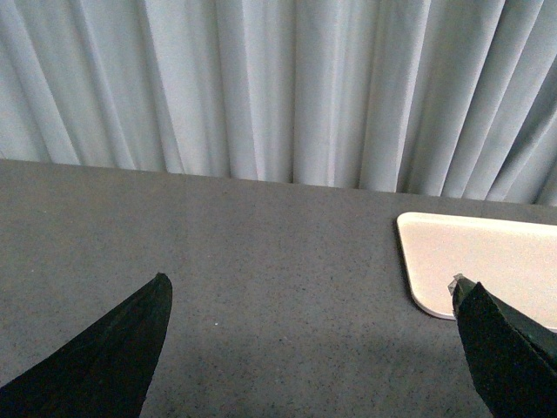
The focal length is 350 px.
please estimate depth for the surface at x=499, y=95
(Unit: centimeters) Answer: 52.9 cm
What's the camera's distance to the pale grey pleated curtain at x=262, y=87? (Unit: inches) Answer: 24.3 in
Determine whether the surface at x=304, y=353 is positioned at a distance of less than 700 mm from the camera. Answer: yes
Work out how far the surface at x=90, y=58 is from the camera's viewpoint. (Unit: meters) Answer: 0.611 m
